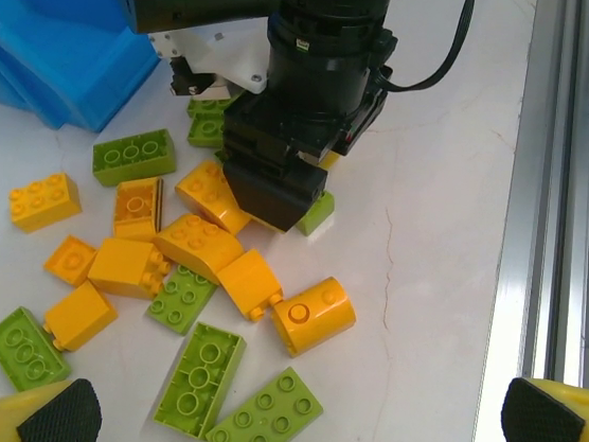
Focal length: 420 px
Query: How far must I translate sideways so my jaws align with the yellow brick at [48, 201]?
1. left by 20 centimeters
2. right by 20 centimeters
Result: 1
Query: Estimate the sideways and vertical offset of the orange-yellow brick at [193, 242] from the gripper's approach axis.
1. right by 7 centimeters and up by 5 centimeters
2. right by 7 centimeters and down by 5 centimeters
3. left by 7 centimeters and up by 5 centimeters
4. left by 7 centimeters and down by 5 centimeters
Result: 4
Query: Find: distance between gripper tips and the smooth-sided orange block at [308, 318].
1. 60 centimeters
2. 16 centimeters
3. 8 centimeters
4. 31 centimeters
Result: 2
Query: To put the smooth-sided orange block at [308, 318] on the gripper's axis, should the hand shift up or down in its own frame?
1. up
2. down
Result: 2
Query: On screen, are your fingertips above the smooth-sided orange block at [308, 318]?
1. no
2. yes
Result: 1
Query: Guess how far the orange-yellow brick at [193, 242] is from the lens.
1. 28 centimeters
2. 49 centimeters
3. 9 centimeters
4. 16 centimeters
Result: 1
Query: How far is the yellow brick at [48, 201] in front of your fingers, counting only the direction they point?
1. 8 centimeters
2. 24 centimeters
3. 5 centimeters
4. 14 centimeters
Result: 2
